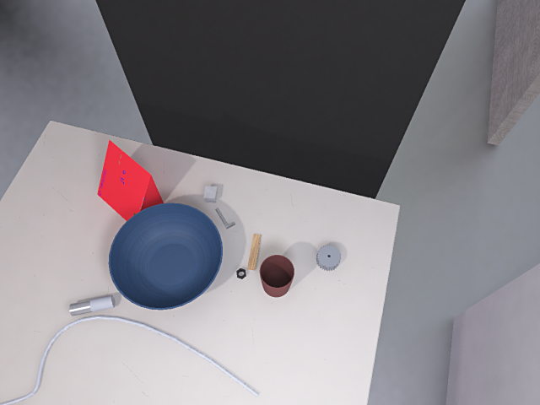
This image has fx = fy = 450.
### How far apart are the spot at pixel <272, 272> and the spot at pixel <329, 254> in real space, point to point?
4.2 inches.

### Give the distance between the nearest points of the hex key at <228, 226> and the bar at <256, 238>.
1.5 inches.

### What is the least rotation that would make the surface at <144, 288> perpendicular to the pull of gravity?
38°.

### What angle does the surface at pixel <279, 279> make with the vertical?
90°.

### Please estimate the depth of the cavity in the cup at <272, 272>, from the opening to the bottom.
2.6 inches.

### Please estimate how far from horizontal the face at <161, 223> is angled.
48°.

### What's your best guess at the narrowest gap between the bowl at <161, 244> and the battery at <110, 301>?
1.3 inches.

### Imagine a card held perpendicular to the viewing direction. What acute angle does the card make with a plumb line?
63°.

